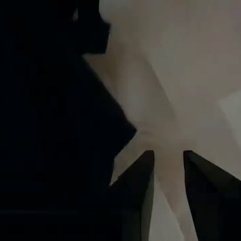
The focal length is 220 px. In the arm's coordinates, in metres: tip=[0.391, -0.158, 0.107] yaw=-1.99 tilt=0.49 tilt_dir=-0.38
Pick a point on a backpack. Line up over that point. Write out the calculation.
Backpack: at (8, 120)
Spot straight below the gripper: (156, 157)
Gap right in the picture ≈ -0.113 m
Gap up in the picture ≈ 0.027 m
Picture right, in the arm's axes = (cos(yaw), sin(yaw)) = (cos(-1.99), sin(-1.99)) = (-0.407, -0.913)
Picture up, in the arm's axes = (-sin(yaw), cos(yaw)) = (0.913, -0.407)
Move = gap right × picture right + gap up × picture up = -0.113 × (-0.407, -0.913) + 0.027 × (0.913, -0.407) = (0.071, 0.092) m
New position = tip + move = (0.391, -0.158) + (0.071, 0.092) = (0.462, -0.066) m
Distance to move = √(0.071² + 0.092²) = 0.116 m
Lined up before the move (within 0.02 m)? 0.116 ≥ 0.02, so no
